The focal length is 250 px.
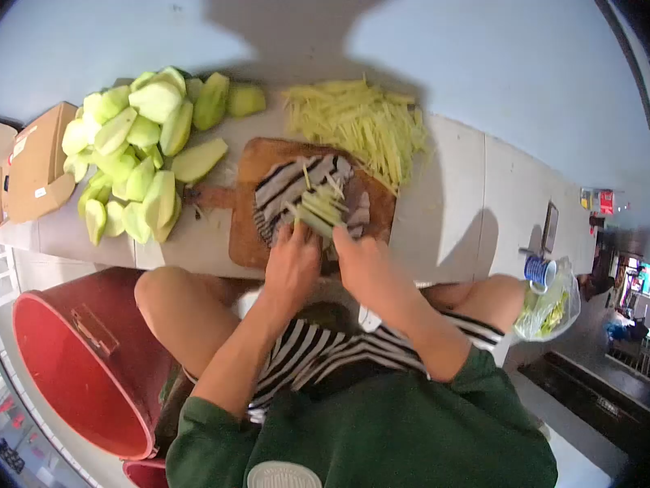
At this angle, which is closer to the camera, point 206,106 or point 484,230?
point 206,106

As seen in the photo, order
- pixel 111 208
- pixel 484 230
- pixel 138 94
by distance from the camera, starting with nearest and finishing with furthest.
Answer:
1. pixel 138 94
2. pixel 111 208
3. pixel 484 230

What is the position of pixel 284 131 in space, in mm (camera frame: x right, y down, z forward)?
(-72, -208, 424)

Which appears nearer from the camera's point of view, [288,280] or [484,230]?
[288,280]

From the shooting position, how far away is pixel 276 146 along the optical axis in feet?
1.329

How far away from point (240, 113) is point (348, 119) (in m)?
0.197

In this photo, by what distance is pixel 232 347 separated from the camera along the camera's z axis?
0.947ft

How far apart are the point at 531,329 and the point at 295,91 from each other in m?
1.084

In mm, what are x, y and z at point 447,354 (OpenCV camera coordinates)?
(183, 163, 311)

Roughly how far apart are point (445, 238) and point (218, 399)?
21.03 inches

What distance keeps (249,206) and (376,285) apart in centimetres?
25.4

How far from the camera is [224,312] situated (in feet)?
1.329

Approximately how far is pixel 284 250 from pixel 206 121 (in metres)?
0.280

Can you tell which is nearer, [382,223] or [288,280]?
[288,280]

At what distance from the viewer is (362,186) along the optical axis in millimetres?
436

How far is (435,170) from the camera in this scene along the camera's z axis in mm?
494

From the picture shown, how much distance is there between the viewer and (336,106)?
399 millimetres

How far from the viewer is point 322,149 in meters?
0.414

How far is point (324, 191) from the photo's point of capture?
1.382 ft

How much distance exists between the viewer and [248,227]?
0.418 meters

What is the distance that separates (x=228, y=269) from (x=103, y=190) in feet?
1.071

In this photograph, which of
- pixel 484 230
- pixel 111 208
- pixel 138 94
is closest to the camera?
pixel 138 94

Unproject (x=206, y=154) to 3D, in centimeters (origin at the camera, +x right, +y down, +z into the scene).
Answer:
(-21.1, -16.1, 39.0)
